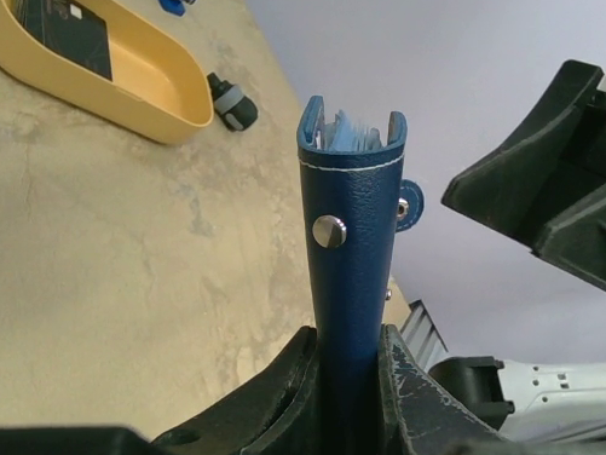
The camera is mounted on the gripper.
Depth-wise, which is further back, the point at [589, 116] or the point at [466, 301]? the point at [466, 301]
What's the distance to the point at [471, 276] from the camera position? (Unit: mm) about 788 millimeters
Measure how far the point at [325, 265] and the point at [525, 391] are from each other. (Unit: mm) about 466 millimeters
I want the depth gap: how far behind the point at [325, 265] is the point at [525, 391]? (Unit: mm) about 382 millimeters
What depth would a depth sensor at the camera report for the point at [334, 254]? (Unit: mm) about 103 millimeters
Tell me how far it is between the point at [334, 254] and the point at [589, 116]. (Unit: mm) about 229 millimeters
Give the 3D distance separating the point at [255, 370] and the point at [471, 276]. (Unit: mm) about 440 millimeters
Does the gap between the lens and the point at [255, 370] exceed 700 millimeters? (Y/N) N
